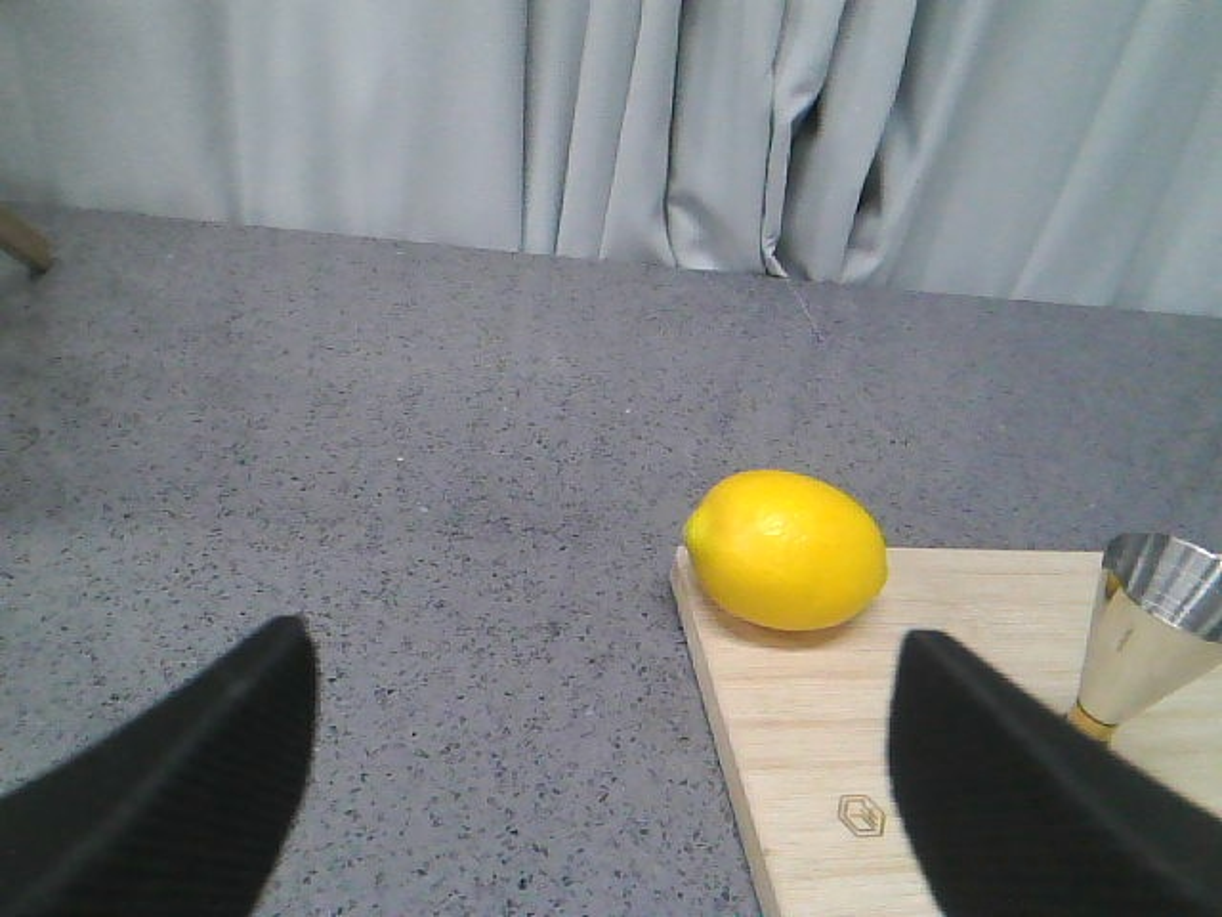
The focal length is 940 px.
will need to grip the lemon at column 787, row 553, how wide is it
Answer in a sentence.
The lemon at column 787, row 553 has a width of 79 millimetres.
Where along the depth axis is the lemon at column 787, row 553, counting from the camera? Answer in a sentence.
The picture puts the lemon at column 787, row 553 at a depth of 360 millimetres.
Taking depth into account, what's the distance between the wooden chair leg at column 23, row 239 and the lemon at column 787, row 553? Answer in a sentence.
The Euclidean distance from the wooden chair leg at column 23, row 239 to the lemon at column 787, row 553 measures 457 millimetres.
